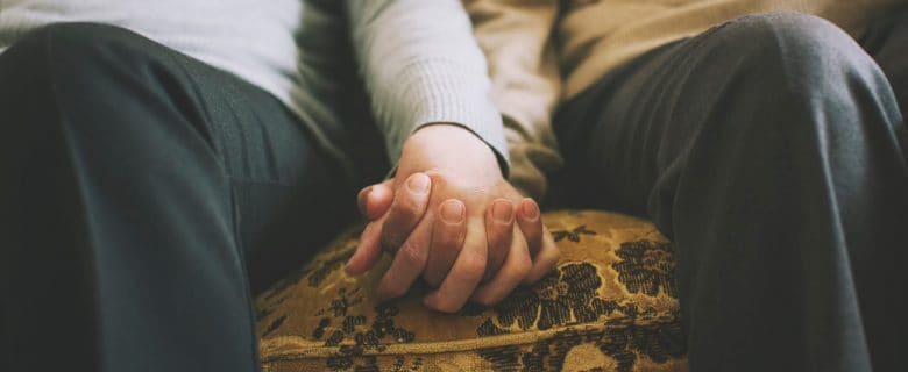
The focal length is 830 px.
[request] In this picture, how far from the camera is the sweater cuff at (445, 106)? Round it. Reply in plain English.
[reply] The depth is 25 inches.
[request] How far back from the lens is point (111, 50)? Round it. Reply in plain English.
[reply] Approximately 18 inches.
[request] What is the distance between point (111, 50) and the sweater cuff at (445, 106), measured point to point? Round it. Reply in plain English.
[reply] About 10 inches.
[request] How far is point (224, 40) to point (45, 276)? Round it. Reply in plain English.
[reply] Around 12 inches, point to point.
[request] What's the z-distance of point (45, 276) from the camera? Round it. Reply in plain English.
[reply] Estimated at 16 inches.
